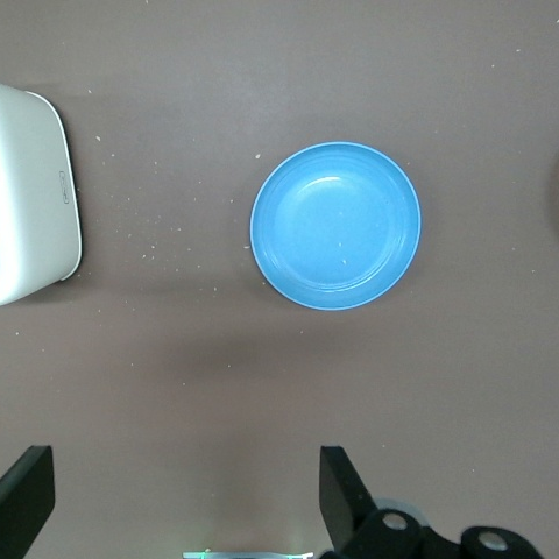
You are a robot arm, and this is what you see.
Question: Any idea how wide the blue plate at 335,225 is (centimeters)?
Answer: 19.9cm

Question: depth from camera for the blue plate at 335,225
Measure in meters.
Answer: 0.549m

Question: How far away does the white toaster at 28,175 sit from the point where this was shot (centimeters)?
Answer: 44.7cm

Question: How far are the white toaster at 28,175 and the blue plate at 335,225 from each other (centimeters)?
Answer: 34.9cm

